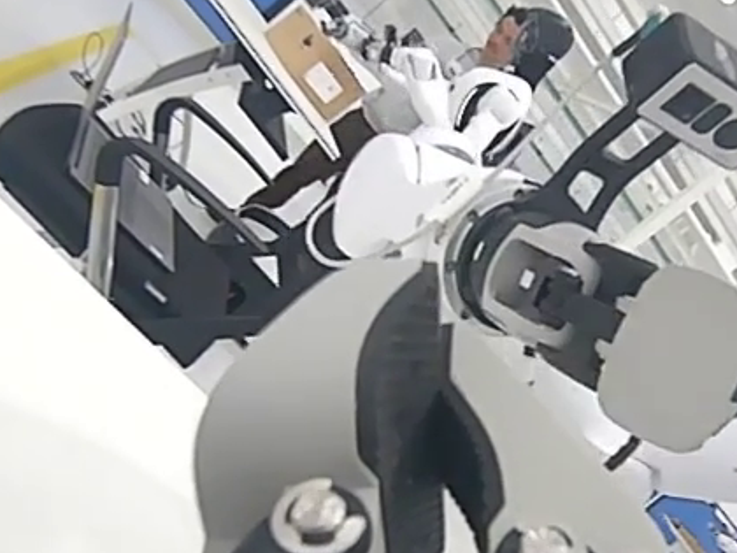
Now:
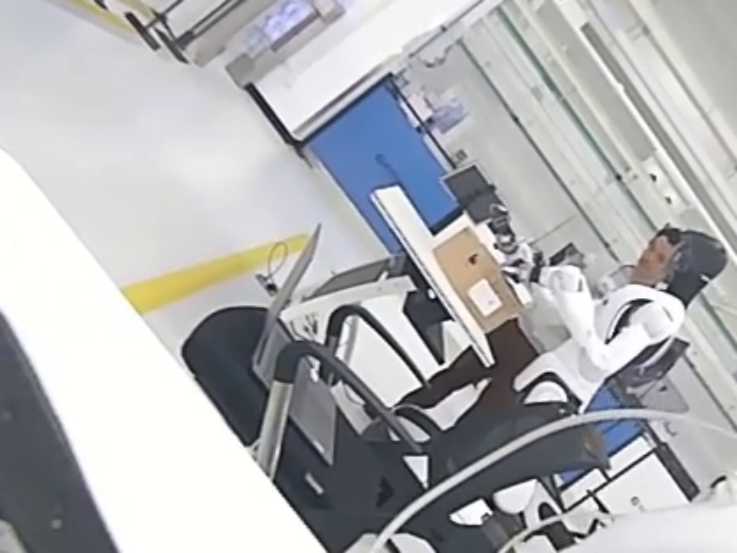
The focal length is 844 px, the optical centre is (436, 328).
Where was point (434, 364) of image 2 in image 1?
[277, 160]
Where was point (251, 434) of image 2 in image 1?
[78, 245]
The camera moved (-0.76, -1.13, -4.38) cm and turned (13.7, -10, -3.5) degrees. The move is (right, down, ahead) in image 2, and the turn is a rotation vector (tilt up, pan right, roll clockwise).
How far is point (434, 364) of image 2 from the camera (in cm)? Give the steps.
In image 1: (277, 160)
Lens distortion: small
Corrected for the turn = (277, 160) rotated by (-13.7, 10, 3.5) degrees = (432, 361)
Parallax in y = 361 - 364 = -3 px, too small to triangulate
Estimated depth ~ 292.9 cm
